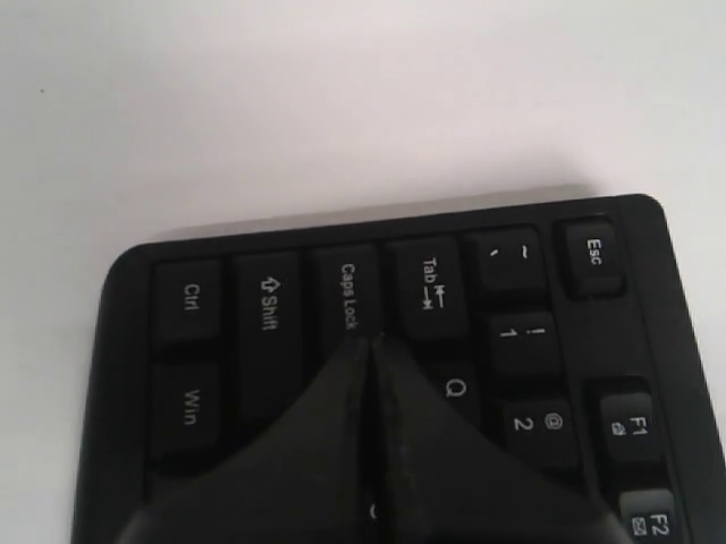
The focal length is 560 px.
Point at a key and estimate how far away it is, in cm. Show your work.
Location: (429, 289)
Endpoints: (421, 239), (435, 339)
Apparent span = sqrt((435 - 421)^2 + (339 - 239)^2) = 101 px
Actual span ≈ 2.3 cm
Distance from the camera = focal length * actual span / apparent span = 560 * 2.3 / 101 = 12.8 cm
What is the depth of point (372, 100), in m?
0.16
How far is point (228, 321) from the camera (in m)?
0.13
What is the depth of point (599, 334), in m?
0.12
